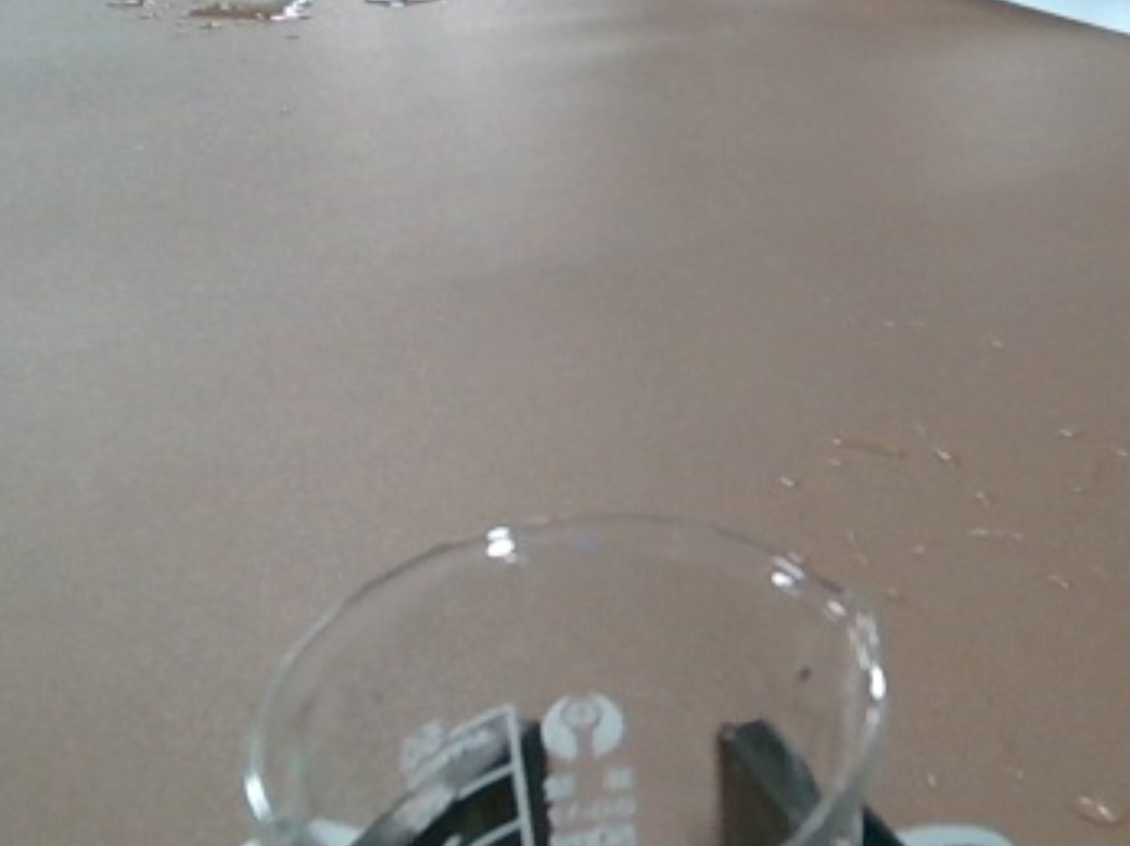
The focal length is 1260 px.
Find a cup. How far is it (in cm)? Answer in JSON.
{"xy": [561, 766], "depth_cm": 12.7}
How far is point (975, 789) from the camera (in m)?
0.168
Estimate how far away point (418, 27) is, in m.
0.599
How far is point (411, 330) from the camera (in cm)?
29.7
